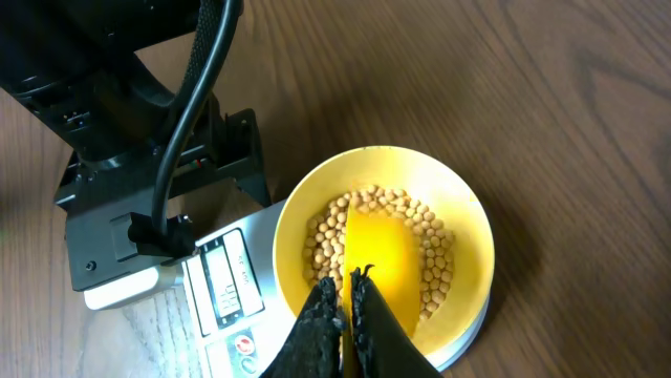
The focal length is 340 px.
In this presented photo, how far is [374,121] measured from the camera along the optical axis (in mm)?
307

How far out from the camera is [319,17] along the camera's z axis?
360 mm

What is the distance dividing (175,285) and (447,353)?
0.162 meters

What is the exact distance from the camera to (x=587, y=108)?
0.278m

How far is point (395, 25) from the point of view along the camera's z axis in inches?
13.37

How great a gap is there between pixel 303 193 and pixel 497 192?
6.24 inches

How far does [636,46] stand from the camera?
0.288 m

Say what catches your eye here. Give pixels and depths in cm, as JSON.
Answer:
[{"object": "bowl", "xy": [477, 236], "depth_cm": 18.0}]

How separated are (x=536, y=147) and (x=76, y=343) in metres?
0.416

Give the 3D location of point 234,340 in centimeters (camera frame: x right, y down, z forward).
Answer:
(-7.1, 11.2, 24.7)

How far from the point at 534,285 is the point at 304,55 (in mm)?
287

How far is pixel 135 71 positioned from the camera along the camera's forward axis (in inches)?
7.05

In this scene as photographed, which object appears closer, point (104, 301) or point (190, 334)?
point (104, 301)

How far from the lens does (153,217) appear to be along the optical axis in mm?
155

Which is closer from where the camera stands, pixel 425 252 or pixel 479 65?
pixel 425 252

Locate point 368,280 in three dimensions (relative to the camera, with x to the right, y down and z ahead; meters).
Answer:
(0.010, 0.026, 0.093)

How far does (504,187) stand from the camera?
267mm

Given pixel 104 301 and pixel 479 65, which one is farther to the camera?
pixel 479 65
